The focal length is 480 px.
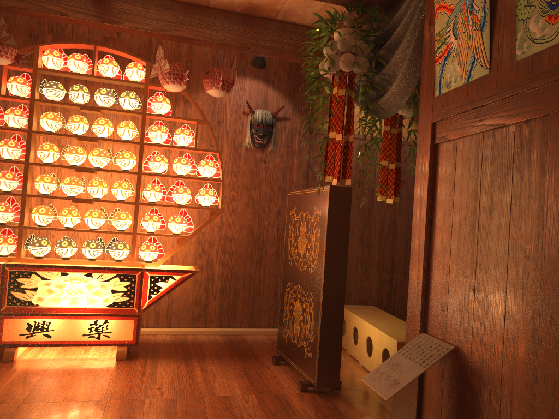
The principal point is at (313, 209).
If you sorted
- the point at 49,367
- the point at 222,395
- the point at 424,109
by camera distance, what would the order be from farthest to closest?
the point at 49,367 → the point at 222,395 → the point at 424,109

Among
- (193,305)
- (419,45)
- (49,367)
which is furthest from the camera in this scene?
(193,305)

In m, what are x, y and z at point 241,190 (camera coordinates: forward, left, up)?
(4.37, 0.65, 0.18)

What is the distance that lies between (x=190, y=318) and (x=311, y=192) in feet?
6.10

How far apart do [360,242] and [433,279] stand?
2.57m

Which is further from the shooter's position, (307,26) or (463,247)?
(307,26)

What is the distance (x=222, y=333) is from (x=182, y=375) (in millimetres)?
1147

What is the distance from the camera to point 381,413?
265 centimetres

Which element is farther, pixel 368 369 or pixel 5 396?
pixel 368 369

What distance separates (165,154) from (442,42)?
2778 millimetres

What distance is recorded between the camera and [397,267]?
15.8ft

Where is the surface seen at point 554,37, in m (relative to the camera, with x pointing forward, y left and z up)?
(1.51, -0.76, 0.54)

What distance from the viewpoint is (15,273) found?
3170 mm

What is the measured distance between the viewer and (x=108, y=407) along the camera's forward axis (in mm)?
2481

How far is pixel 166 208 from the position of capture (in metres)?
4.17

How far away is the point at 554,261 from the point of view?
147cm

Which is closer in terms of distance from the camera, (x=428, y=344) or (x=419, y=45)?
(x=428, y=344)

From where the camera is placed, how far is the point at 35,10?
3.16m

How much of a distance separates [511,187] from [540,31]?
52 cm

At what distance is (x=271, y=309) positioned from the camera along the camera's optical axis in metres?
4.44

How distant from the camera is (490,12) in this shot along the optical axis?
6.04 feet

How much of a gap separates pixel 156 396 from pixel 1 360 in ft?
3.99

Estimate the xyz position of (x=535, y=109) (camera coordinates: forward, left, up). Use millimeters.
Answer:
(1593, -733, 331)
